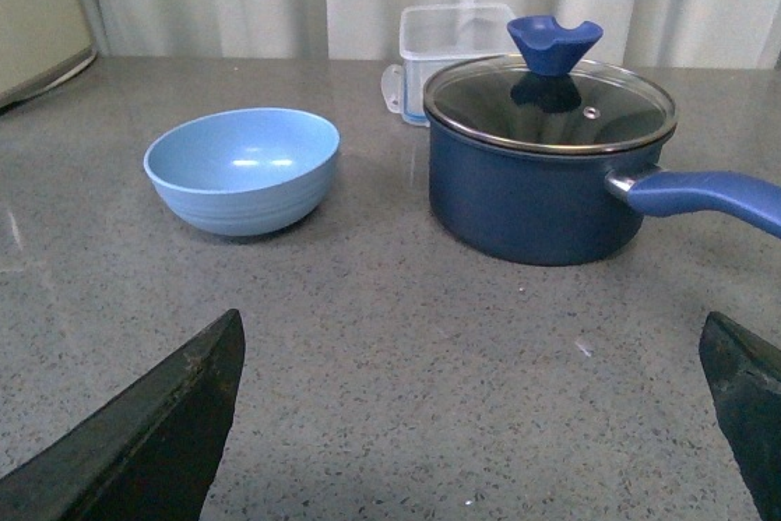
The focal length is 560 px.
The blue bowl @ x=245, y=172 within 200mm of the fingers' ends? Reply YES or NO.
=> NO.
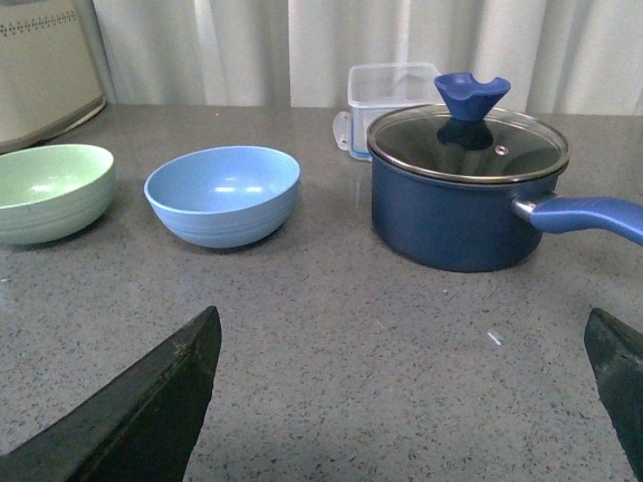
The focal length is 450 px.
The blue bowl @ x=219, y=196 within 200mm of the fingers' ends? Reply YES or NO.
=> NO.
